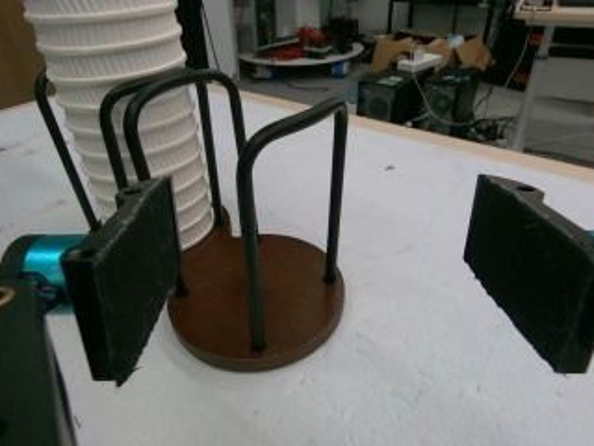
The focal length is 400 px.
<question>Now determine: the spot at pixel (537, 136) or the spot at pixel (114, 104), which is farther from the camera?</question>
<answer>the spot at pixel (537, 136)</answer>
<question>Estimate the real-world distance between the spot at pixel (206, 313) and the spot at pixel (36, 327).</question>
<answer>approx. 7.0 inches</answer>
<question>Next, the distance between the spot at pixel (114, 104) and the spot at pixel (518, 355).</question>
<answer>approx. 9.8 inches</answer>
